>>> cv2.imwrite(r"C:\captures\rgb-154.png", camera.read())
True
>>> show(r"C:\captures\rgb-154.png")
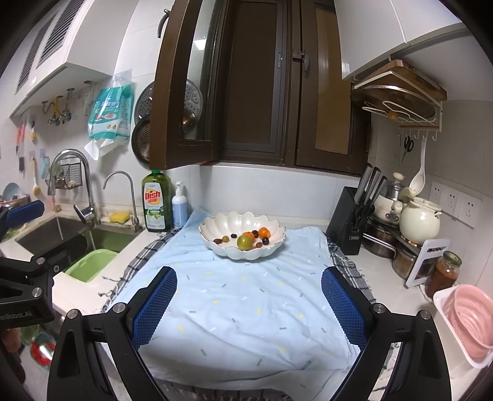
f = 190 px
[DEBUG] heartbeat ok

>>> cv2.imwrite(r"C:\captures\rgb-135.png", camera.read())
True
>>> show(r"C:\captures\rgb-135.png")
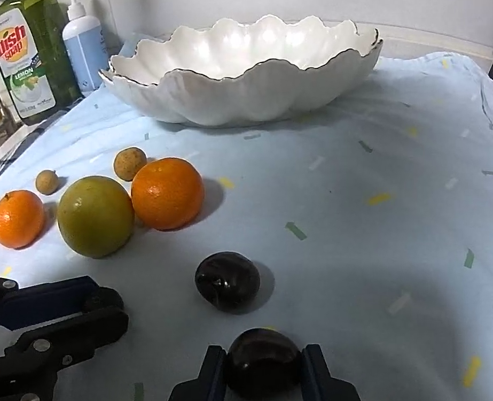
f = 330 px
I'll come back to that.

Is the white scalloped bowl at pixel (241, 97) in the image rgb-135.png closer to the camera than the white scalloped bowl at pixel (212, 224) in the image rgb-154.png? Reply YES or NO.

YES

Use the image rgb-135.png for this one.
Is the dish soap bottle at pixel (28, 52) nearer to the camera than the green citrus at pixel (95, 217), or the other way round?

The green citrus

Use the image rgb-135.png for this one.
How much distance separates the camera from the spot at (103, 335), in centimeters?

12.9 centimeters

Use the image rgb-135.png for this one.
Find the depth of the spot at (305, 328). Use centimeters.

13.2 centimeters

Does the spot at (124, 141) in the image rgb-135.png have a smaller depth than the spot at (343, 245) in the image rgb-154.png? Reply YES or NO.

YES

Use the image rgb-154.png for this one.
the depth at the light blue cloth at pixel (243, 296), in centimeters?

41.6 centimeters

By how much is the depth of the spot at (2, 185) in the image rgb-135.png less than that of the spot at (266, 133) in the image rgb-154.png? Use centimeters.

51.9 centimeters

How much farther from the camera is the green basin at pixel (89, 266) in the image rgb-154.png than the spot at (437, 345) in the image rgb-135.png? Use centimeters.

49.6 centimeters

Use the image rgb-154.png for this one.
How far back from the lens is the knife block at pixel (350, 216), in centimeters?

56.9 centimeters

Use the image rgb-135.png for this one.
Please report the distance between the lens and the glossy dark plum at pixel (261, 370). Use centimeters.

10.0 centimeters

